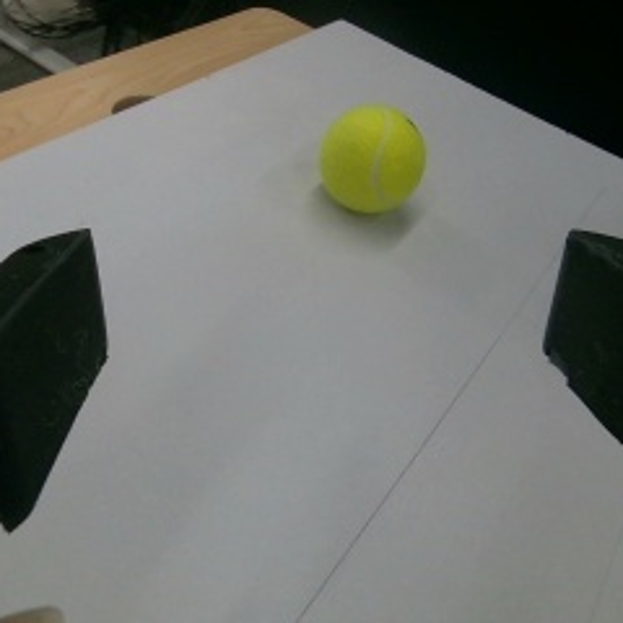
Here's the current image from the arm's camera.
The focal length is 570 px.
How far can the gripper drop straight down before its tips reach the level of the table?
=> 153 mm
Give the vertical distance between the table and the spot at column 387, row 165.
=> 48 mm
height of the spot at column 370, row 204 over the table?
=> 22 mm
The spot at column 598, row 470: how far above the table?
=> 0 mm
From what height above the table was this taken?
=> 230 mm
